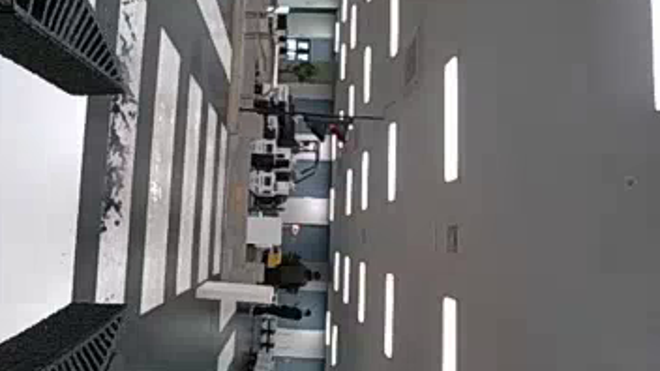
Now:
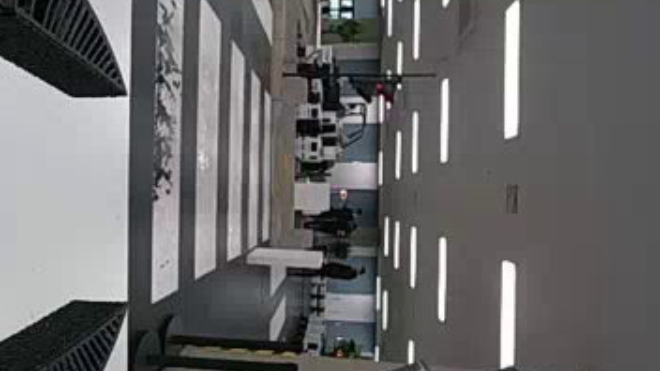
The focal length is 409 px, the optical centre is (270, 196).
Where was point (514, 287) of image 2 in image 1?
[455, 324]
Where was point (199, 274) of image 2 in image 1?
[146, 308]
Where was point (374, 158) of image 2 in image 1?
[325, 194]
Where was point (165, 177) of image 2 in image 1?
[115, 207]
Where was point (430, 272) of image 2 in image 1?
[377, 308]
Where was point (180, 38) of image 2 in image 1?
[139, 69]
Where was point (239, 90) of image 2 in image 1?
[195, 122]
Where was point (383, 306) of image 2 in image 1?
[332, 342]
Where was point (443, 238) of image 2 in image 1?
[390, 275]
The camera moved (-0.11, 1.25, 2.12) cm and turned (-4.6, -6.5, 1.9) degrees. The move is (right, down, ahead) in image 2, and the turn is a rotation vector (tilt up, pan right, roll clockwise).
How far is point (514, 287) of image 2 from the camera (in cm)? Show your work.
Same point in image 1: (455, 324)
Lens distortion: small
With the camera's turn undone = (455, 324) rotated by (4.6, 6.5, -1.9) degrees = (513, 288)
Shift in x = 513 − 514 = -1 px, too small to triangulate
Depth by eye ≈ 365.5 cm
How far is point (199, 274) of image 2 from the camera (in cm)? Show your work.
Same point in image 1: (146, 308)
Lens distortion: small
With the camera's turn undone = (146, 308) rotated by (4.6, 6.5, -1.9) degrees = (200, 274)
Shift in x = 200 − 199 = 1 px, too small to triangulate
Depth by eye ≈ 325.4 cm
